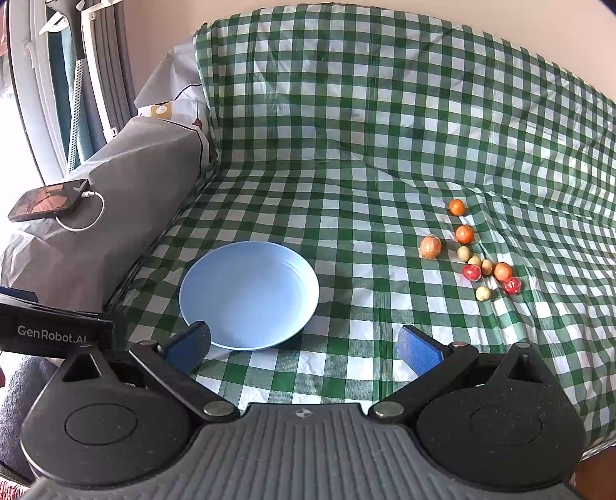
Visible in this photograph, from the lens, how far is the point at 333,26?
20.12 inches

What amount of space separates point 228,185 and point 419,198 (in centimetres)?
43.7

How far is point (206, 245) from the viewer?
487mm

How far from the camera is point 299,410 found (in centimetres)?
5.8

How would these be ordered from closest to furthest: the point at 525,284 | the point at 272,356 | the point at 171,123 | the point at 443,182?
the point at 272,356, the point at 525,284, the point at 171,123, the point at 443,182

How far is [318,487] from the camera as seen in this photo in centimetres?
3.6

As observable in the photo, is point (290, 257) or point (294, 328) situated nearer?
point (294, 328)

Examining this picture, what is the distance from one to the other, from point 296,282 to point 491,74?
2.260ft

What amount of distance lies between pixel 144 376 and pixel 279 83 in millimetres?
695

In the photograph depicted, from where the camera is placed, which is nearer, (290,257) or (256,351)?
(256,351)

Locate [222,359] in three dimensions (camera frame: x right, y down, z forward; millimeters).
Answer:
(-105, 129, 338)

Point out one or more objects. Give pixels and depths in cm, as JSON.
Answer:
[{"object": "backrest", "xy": [385, 96], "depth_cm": 58.8}]

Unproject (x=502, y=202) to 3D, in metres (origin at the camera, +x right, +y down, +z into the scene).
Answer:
(0.482, -0.135, 0.575)

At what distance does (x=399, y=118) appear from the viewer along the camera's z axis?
0.610 m

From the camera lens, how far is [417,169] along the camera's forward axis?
653mm

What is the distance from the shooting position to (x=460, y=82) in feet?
1.739

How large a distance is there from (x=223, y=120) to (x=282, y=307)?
526mm

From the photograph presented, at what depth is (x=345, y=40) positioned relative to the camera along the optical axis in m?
0.526
